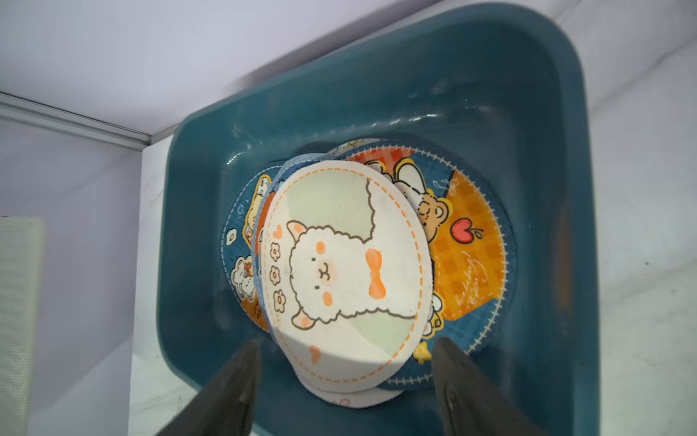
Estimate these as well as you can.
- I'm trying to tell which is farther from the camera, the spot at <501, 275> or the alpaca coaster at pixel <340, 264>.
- the alpaca coaster at pixel <340, 264>
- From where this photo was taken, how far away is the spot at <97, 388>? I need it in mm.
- about 446 mm
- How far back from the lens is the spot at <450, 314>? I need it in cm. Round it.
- about 17 cm
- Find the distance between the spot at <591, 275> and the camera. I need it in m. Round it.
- about 0.09 m
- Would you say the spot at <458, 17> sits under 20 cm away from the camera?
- yep
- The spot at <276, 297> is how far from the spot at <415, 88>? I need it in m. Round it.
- about 0.21 m
